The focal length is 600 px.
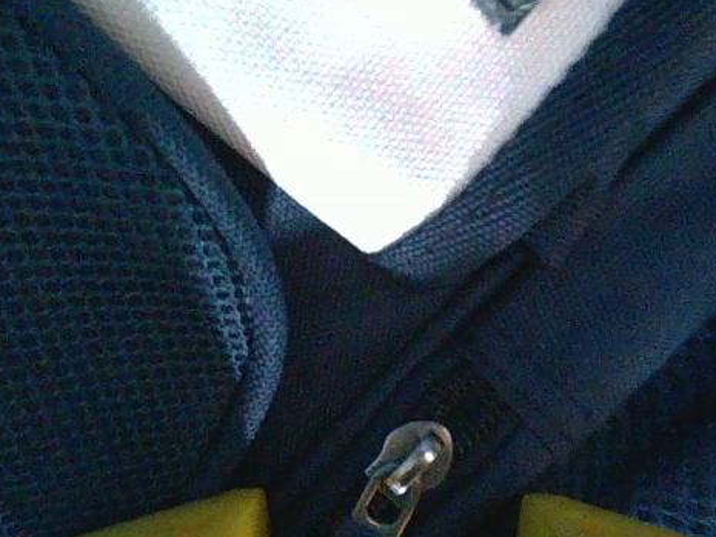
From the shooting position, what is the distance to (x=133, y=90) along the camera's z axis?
0.074 meters

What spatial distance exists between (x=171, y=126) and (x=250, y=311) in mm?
26

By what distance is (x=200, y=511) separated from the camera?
7.9 cm

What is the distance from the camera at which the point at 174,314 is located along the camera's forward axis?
8.2 cm

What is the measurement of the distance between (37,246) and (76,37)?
0.025m

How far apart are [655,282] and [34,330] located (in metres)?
0.086

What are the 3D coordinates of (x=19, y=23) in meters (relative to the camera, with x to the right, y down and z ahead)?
(-0.038, -0.028, 0.070)

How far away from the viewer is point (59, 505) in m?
0.081

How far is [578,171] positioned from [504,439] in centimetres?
4.0

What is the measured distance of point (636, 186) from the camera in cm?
8.6

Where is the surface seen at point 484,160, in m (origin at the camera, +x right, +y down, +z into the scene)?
(0.017, -0.014, 0.080)

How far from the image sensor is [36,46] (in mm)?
72

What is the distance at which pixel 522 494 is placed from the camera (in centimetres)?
9.1

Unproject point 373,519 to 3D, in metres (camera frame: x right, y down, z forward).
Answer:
(0.002, 0.037, 0.086)

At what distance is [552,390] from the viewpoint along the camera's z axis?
8.8 centimetres

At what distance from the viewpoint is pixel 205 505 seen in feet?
0.266

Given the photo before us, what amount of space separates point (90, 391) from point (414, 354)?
4.5cm

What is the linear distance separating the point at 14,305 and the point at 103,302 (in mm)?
10
